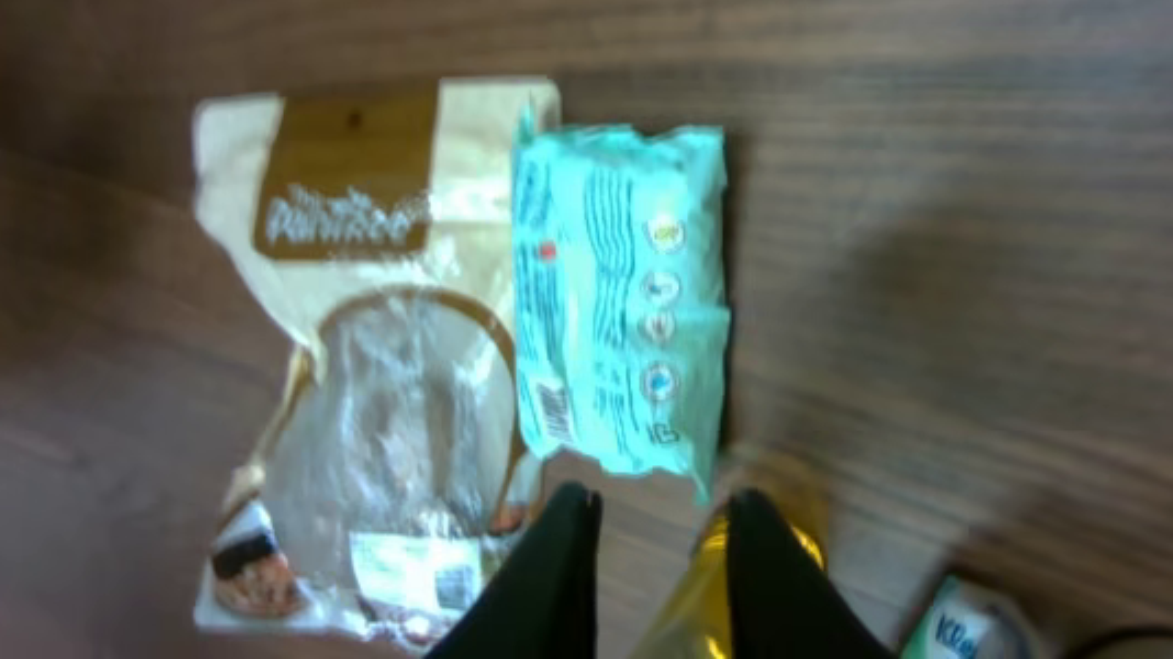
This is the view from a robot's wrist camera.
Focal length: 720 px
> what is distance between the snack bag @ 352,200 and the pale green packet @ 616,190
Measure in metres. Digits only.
0.105
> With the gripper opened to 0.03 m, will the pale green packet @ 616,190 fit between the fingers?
no
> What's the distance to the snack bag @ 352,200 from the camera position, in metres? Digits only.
0.249
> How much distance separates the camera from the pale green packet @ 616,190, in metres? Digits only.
0.207
